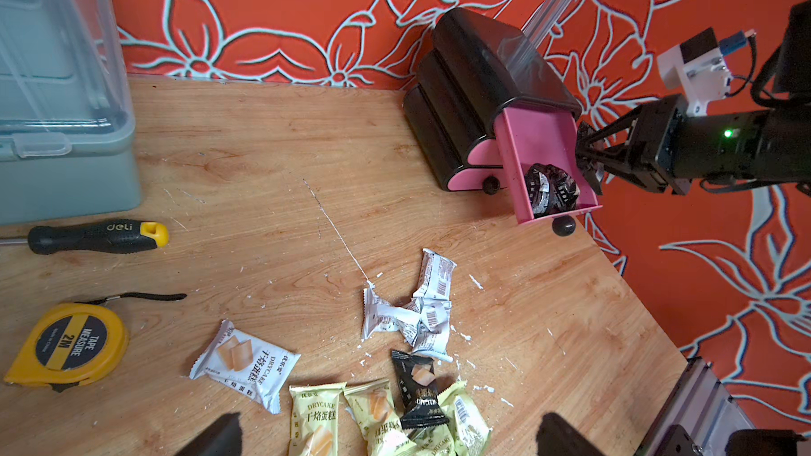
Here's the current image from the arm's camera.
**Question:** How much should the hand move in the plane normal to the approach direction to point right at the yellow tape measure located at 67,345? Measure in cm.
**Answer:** Left: 24.7 cm, then down: 7.5 cm.

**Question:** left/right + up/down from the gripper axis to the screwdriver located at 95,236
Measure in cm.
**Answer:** Left: 26.4 cm, then down: 2.0 cm.

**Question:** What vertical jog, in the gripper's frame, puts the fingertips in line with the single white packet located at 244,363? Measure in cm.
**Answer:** Down: 11.8 cm.

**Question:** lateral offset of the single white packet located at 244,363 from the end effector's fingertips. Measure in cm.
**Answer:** Left: 12.8 cm.

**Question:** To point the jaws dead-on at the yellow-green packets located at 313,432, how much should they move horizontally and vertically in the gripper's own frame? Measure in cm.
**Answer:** Left: 6.3 cm, then down: 16.2 cm.

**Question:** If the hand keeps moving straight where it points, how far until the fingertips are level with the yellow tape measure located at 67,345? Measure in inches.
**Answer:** 4.6 in.

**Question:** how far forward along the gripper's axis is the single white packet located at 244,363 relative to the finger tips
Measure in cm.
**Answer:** 14.1 cm.

